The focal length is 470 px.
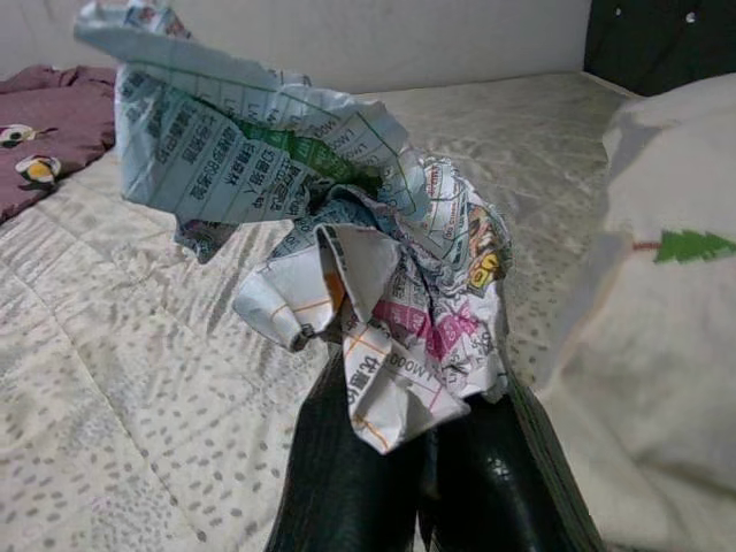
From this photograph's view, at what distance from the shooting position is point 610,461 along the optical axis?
29.1 centimetres

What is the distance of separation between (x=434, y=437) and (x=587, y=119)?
103.1cm

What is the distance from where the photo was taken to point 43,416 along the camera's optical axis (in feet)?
1.330

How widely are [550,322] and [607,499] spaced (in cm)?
19.2

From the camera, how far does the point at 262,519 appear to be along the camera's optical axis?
1.003 feet

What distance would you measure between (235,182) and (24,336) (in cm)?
57.0

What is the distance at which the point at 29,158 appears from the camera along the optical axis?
922 millimetres

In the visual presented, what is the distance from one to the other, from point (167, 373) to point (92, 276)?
260 mm

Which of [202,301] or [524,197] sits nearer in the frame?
[202,301]

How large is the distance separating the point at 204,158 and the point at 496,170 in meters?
0.752

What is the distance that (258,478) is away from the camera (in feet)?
1.085

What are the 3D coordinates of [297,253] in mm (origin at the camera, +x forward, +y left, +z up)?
(71, 11, 3)

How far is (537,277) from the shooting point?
511 mm

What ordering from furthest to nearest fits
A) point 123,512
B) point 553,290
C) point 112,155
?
point 112,155 > point 553,290 > point 123,512

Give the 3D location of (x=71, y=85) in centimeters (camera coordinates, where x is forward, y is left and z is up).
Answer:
(127.2, 81.3, 51.9)

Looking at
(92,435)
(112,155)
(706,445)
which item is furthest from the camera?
(112,155)

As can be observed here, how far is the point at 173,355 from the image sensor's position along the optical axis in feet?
1.489

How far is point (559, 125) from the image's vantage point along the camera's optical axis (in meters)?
0.924

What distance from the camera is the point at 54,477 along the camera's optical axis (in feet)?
1.152

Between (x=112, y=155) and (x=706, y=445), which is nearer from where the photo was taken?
(x=706, y=445)

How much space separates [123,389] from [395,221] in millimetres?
424

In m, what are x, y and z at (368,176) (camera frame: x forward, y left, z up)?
(0.083, 0.000, 0.017)

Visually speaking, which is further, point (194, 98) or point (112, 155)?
point (112, 155)
